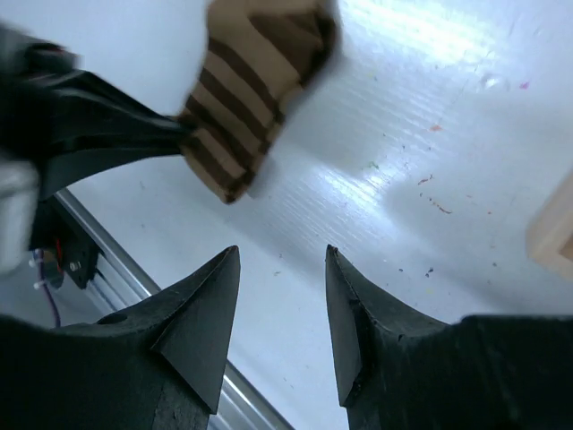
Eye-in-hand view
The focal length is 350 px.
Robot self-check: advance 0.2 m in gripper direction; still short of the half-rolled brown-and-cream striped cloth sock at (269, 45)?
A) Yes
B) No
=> B) No
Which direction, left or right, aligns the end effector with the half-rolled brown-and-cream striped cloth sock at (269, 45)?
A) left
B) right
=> A) left
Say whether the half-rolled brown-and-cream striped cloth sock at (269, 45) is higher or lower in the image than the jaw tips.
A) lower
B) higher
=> B) higher
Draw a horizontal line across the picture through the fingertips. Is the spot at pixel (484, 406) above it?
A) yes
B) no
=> B) no
